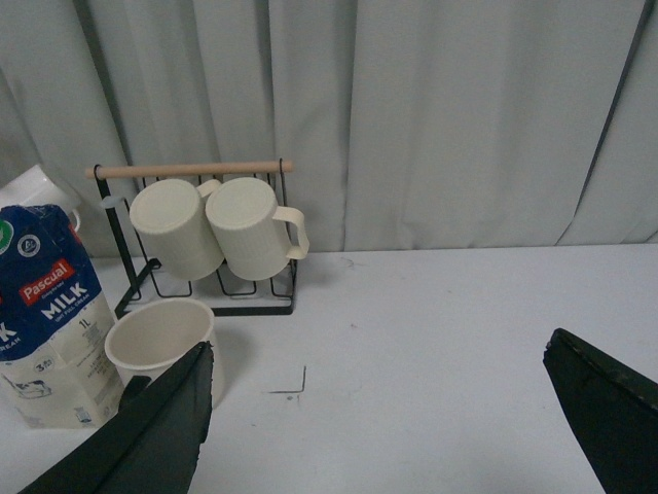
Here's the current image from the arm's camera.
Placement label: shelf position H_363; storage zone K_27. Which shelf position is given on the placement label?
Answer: The shelf position given is H_363.
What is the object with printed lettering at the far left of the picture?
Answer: It is a carton of milk.
How far forward must the end effector still travel before its fingertips come level with the milk at [46, 330]? Use millimetres. Roughly is fine. Leave out the unit.
Answer: 163
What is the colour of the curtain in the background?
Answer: The curtain is light grey.
Work out how much the end effector should move sideways and vertically to point at the cup at [162, 345]. Use millimetres. Roughly is fine.
Answer: left 180 / down 223
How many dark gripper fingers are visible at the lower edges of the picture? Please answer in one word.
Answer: Two
In this wrist-cam shot, is the milk at [46, 330] on the left or the right side of the fingers?
Answer: left
